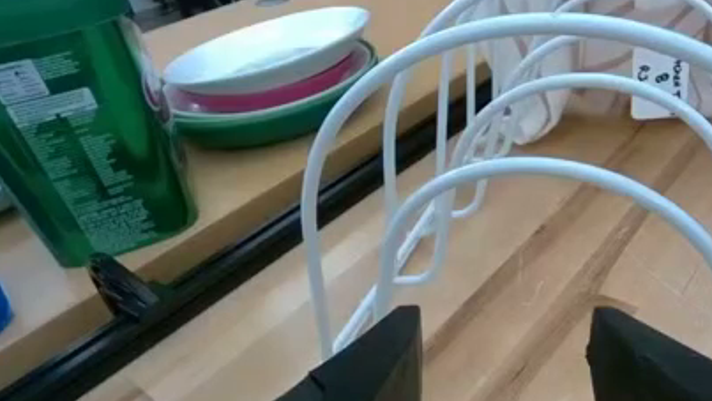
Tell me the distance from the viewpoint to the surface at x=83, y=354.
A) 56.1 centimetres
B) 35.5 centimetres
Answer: B
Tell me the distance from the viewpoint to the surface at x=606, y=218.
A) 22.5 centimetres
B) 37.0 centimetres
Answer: B
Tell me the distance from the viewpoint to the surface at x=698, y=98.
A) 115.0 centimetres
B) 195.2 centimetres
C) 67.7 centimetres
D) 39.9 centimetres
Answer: D
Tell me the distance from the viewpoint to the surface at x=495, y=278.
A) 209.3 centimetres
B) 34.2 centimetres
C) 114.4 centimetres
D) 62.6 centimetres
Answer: B
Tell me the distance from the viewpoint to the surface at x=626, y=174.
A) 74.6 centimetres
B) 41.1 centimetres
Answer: B
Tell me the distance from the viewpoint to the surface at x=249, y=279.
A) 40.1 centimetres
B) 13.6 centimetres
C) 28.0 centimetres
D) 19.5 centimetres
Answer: A
